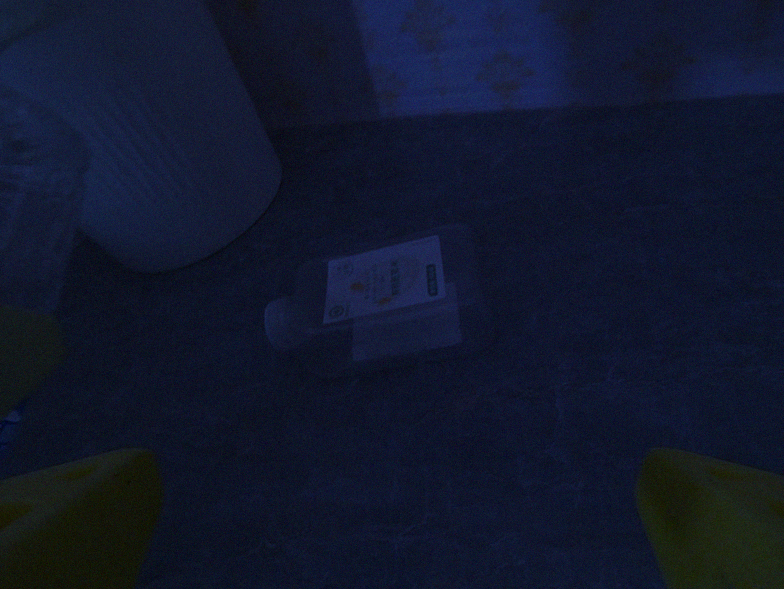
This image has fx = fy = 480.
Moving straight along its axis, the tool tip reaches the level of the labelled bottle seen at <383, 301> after 22 cm.
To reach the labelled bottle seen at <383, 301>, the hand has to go left.
